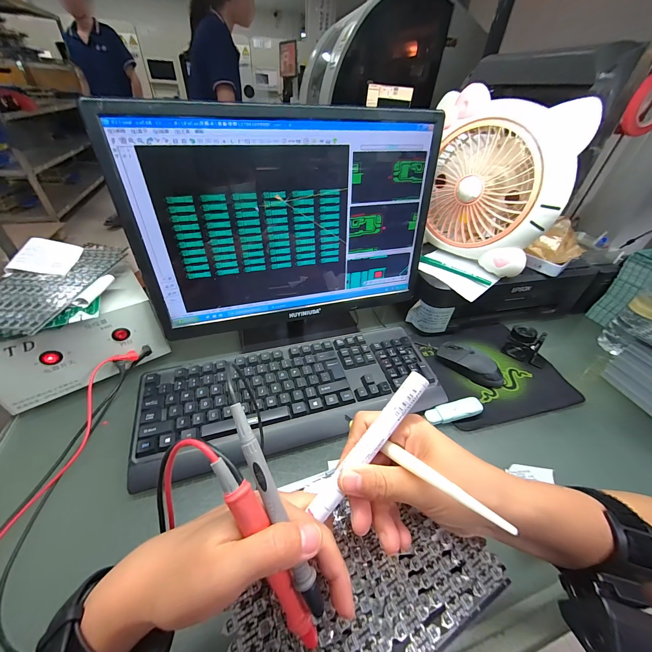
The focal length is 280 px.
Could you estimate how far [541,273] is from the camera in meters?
0.53

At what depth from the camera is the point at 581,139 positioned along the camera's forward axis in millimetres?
385

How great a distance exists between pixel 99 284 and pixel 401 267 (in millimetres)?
464

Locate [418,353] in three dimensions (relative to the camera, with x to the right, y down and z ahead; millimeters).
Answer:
(162, 48, 488)

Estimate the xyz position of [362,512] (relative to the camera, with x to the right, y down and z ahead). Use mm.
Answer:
(25, 128, 190)

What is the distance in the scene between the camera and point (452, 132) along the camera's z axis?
0.47 m

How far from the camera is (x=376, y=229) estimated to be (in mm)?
446

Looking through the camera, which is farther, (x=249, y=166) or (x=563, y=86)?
(x=563, y=86)

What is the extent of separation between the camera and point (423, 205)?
45.4 centimetres

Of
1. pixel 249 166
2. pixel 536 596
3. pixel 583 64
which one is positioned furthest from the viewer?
pixel 583 64

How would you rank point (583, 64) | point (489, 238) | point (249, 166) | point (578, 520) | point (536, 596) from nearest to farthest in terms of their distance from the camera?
point (578, 520)
point (536, 596)
point (489, 238)
point (249, 166)
point (583, 64)

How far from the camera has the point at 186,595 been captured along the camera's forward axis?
0.452 ft

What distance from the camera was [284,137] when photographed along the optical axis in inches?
13.55

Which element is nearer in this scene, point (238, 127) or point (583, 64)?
point (238, 127)

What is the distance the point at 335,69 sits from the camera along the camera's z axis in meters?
2.10

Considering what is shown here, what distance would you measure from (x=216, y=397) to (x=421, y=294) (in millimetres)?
391

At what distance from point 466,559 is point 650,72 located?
907 mm

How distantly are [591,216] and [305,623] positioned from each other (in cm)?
178.1

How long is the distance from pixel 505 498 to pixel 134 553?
237 mm

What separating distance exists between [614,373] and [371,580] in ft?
1.80

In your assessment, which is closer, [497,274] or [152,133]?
[152,133]

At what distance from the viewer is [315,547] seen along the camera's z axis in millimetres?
156

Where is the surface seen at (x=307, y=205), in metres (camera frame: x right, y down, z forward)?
(-0.027, -0.172, 0.397)
